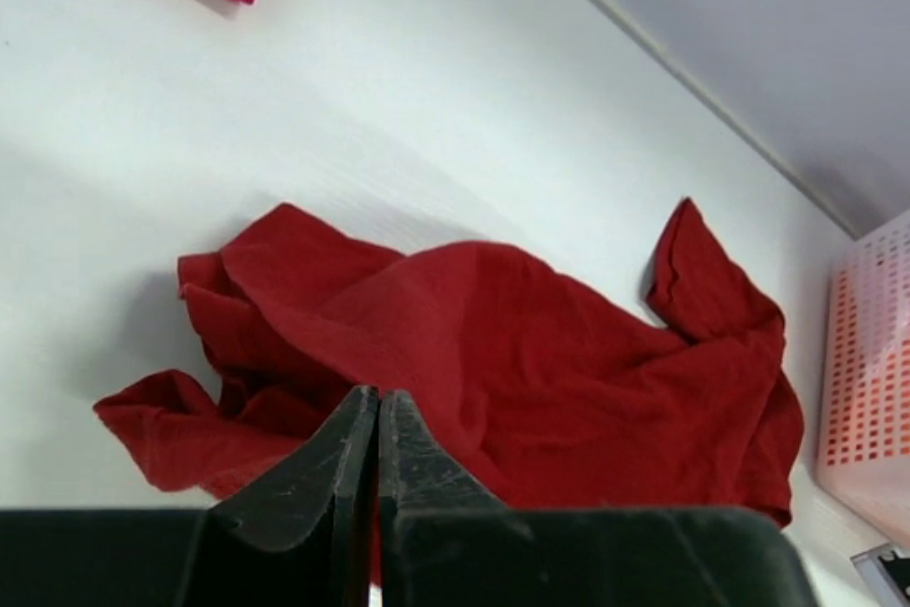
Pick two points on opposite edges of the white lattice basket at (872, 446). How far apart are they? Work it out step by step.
Actual span ≈ 29.6 cm
Edges: (876, 230), (876, 525)
Span in the image = 525 - 230 = 295 px
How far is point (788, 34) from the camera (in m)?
0.60
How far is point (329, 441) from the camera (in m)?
0.11
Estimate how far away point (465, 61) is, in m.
0.48
